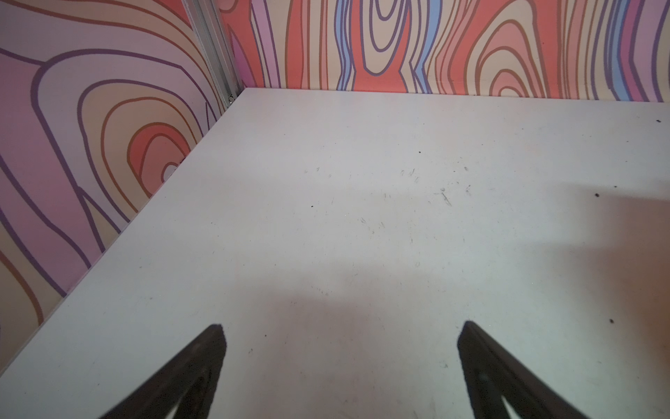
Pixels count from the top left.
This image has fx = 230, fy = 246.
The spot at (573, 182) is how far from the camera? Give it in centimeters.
23.8 cm
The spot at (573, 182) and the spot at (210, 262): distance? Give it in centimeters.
35.8 cm
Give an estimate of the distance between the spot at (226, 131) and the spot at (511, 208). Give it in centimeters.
35.0 cm
